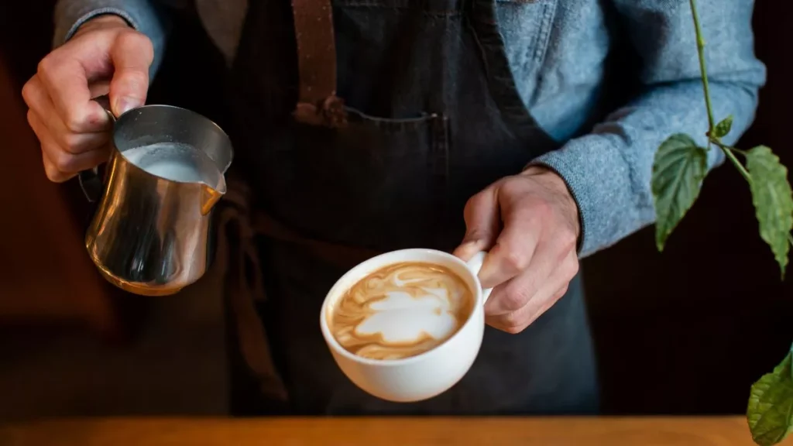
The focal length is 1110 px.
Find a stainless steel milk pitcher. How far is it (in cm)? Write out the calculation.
Pixel: (157, 198)
Edge pixels: (135, 292), (179, 108)
Apparent size = sqrt((179 - 135)^2 + (292 - 108)^2) = 189 px
True size ≈ 12.3 cm
Depth = focal length * true size / apparent size = 1110 * 12.3 / 189 = 72.2 cm
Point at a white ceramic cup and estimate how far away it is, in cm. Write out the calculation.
Pixel: (426, 363)
Edge pixels: (358, 385), (483, 259)
Apparent size = sqrt((483 - 358)^2 + (385 - 259)^2) = 177 px
True size ≈ 10.9 cm
Depth = focal length * true size / apparent size = 1110 * 10.9 / 177 = 68.4 cm
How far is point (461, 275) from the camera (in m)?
0.711
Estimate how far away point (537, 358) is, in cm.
98.1
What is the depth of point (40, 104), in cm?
79.1
